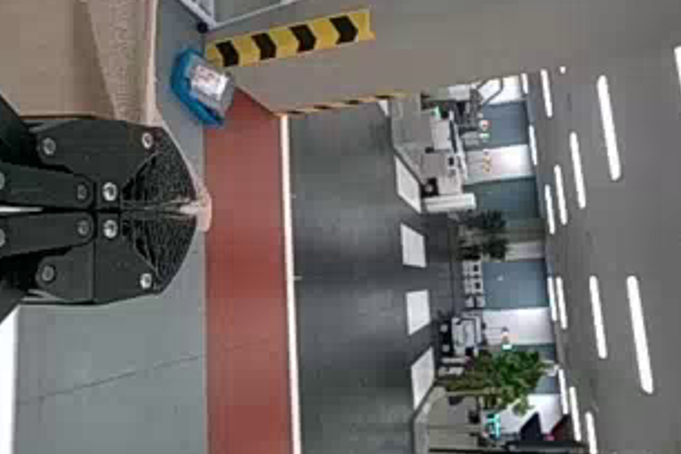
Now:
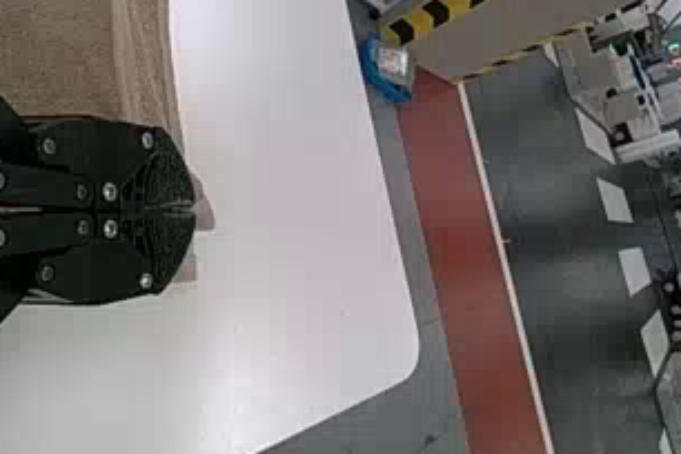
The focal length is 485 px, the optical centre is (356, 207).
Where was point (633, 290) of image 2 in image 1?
[412, 329]
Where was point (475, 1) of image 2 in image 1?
[302, 47]
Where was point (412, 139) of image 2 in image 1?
[217, 163]
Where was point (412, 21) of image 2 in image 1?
[239, 47]
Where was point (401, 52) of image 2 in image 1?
[220, 75]
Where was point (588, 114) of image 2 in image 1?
[406, 164]
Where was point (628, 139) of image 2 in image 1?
[435, 192]
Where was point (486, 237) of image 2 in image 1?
[278, 272]
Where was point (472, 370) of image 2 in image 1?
[232, 408]
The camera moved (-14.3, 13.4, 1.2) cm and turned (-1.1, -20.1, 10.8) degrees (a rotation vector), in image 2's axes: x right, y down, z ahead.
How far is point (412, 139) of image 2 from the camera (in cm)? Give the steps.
In image 1: (217, 163)
Lens distortion: small
With the camera's turn undone = (217, 163) rotated by (1.1, 20.1, -10.8) degrees = (383, 166)
Shift in x = 383 - 412 = -29 px
Pixels from centre = 383 - 356 = 27 px
Depth = (focal length · move right - pixels from centre · move ahead) / shift = (485 · (-14.3) - 27 · 1.2) / (-29) = (-6935.5 - 32.4) / (-29) = -6967.9 / (-29) = 240.3 cm
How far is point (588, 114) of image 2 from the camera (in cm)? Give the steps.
In image 1: (406, 164)
Lens distortion: small
With the camera's turn undone = (406, 164) rotated by (1.1, 20.1, -10.8) degrees = (580, 123)
Shift in y = 123 - 114 = 9 px, too small to triangulate
Estimated depth ≈ 676.0 cm
